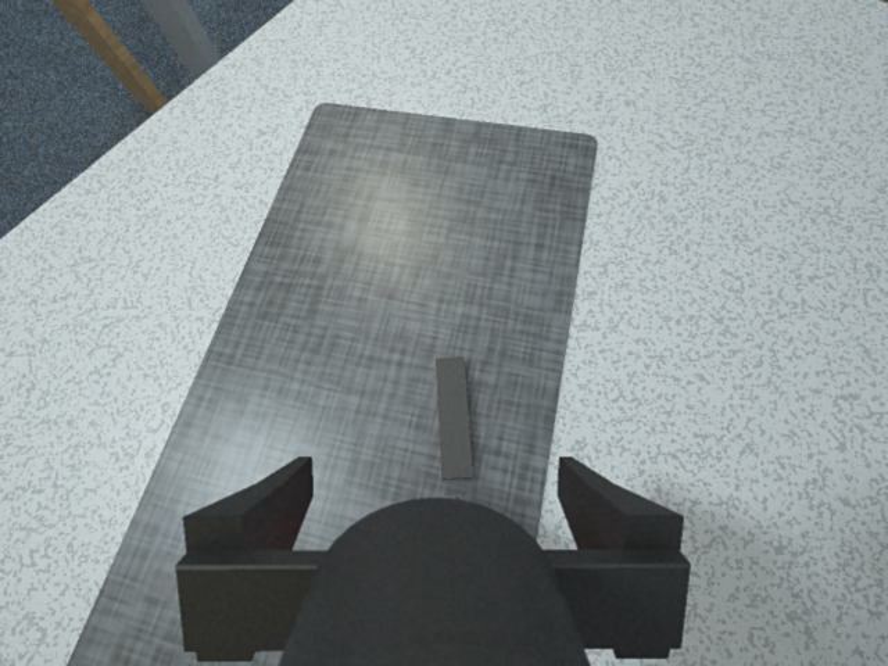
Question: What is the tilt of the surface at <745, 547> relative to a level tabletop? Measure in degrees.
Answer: 0

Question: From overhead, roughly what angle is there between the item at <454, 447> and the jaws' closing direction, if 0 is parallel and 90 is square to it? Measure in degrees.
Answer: 87

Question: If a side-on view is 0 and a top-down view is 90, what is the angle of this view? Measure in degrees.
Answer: 69

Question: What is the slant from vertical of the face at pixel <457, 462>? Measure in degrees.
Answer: 90

